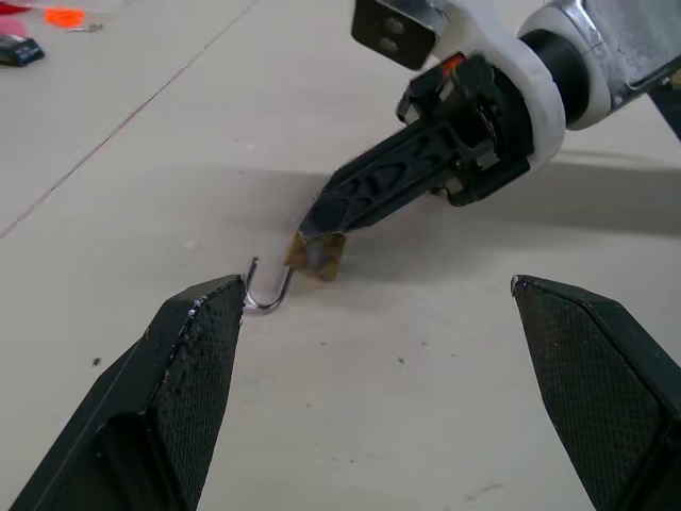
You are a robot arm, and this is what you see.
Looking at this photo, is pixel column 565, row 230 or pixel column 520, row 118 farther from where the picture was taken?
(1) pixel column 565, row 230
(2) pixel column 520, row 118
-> 1
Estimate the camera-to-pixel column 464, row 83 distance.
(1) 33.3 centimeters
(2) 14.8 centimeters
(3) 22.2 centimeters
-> 2
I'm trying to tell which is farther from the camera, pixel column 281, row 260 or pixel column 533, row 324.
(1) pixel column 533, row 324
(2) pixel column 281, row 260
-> 2
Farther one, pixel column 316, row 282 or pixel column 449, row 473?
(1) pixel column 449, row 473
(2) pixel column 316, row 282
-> 2
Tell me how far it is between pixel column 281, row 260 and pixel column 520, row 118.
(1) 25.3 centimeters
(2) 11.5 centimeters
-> 2
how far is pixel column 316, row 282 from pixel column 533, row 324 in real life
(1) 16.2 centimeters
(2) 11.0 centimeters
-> 2
